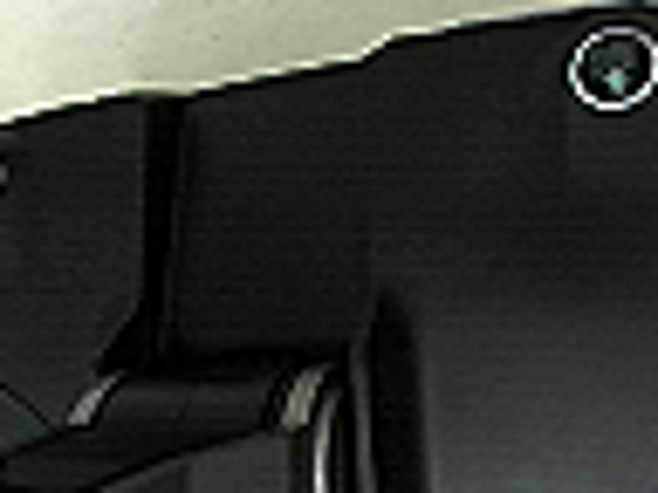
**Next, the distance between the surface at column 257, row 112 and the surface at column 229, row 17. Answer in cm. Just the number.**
35.0

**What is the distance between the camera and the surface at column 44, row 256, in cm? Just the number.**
55.3

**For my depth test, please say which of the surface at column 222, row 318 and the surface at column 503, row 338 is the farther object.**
surface at column 222, row 318

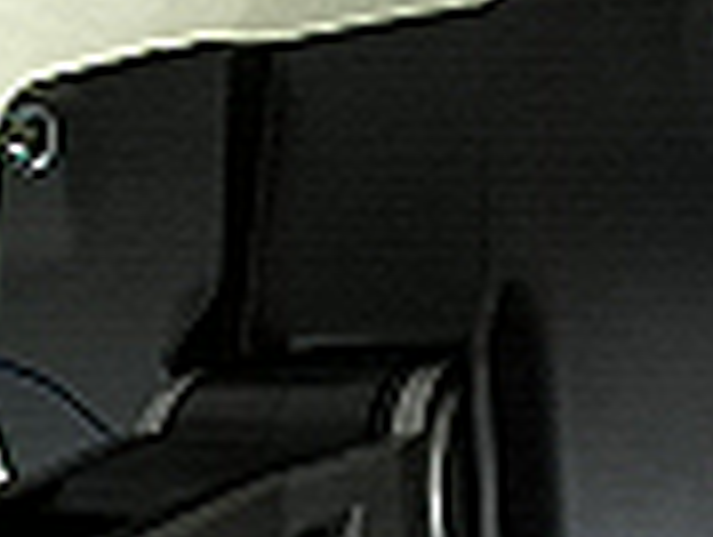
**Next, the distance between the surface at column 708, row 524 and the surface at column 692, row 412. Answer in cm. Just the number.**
5.8

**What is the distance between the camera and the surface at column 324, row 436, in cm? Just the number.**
36.4

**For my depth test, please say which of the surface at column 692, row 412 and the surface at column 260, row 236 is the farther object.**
surface at column 260, row 236

